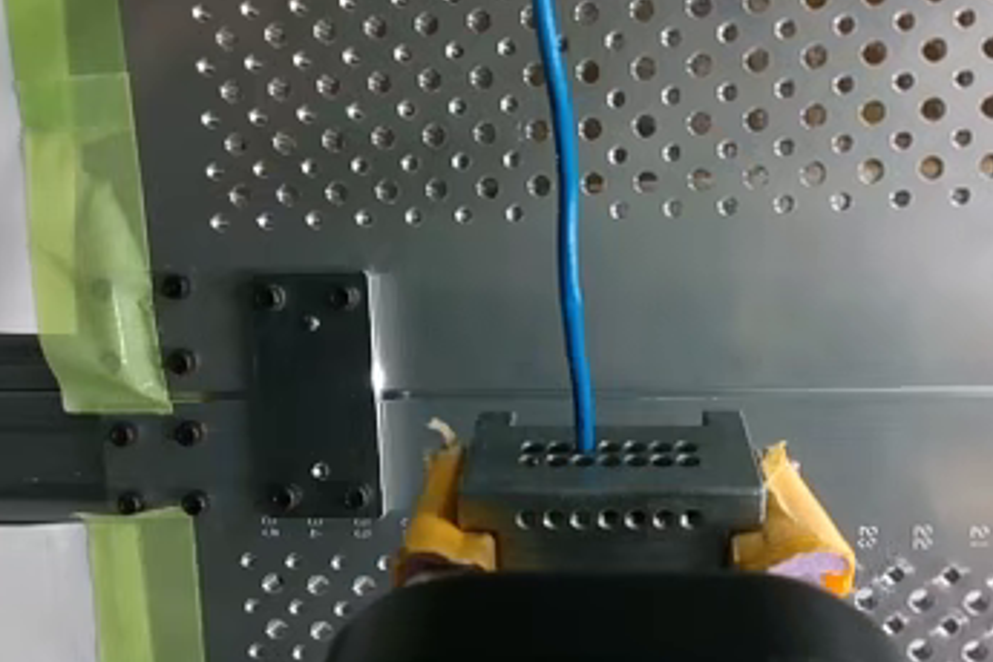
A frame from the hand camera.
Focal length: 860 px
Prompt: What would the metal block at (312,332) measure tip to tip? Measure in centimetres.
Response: 9.5

